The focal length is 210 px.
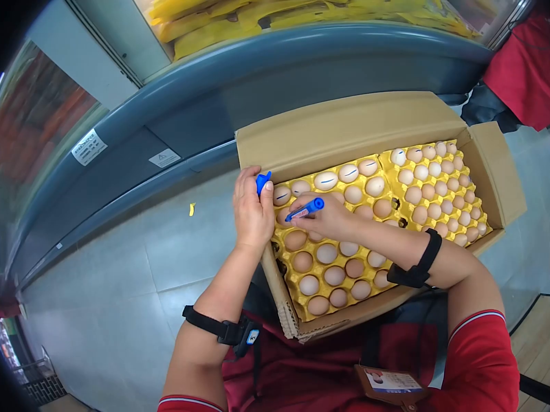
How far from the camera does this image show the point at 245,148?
0.427 metres

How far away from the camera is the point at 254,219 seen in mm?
319

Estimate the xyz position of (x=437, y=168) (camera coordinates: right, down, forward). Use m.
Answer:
(0.416, -0.104, 0.424)

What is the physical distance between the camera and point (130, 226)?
81.3 cm

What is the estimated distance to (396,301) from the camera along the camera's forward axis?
1.078 feet

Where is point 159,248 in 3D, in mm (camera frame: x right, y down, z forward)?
(-479, 167, 768)

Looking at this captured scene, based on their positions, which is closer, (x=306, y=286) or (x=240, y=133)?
(x=306, y=286)

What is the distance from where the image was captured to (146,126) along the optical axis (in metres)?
0.337

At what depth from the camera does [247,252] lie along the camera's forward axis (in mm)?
318

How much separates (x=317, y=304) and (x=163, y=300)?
2.312ft

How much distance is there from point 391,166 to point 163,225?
2.718 ft

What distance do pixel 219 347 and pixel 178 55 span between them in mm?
487

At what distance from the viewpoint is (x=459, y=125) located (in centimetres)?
39.4

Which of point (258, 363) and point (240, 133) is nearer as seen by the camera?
point (258, 363)

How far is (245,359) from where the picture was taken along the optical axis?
14.61 inches

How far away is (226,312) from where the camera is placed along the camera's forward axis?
26.7 centimetres

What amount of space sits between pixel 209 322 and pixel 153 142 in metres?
0.381

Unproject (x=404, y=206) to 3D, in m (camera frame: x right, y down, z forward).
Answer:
(0.300, -0.001, 0.427)

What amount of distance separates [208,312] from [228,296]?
0.038 metres

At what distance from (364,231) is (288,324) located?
0.210 meters
